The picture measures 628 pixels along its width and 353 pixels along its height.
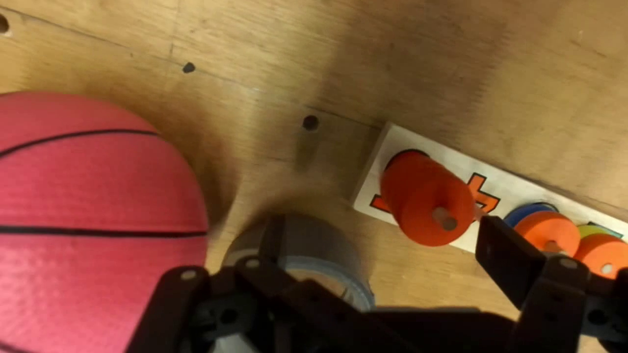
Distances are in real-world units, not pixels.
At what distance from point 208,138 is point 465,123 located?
0.479ft

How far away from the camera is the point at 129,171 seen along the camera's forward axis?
14.4 cm

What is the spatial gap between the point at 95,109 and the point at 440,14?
0.558 feet

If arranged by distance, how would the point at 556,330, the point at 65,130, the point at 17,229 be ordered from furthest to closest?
the point at 65,130 → the point at 17,229 → the point at 556,330

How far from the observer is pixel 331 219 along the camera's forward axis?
222 millimetres

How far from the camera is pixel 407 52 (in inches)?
7.53

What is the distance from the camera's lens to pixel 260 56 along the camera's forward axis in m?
0.187

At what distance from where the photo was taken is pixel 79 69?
183 millimetres

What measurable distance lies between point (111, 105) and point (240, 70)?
2.49 inches

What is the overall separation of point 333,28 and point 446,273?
0.171m

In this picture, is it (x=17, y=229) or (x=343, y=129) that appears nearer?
(x=17, y=229)

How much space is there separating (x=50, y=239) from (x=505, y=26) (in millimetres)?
225

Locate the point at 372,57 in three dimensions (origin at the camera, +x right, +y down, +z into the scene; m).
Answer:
(0.030, -0.064, 0.191)

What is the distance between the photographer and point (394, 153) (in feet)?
0.650

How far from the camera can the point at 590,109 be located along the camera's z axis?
20.9cm

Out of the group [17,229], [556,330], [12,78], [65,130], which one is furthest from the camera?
[12,78]

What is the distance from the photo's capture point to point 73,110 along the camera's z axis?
0.144m

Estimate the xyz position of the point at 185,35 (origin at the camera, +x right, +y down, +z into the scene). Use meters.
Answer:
(-0.065, -0.072, 0.181)

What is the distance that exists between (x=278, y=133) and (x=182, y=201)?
66 mm

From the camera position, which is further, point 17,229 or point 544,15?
point 544,15

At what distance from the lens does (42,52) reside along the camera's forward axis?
0.586 feet

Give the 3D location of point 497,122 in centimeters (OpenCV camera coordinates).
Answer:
(10.5, -3.3, 20.8)

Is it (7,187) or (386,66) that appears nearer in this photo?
(7,187)
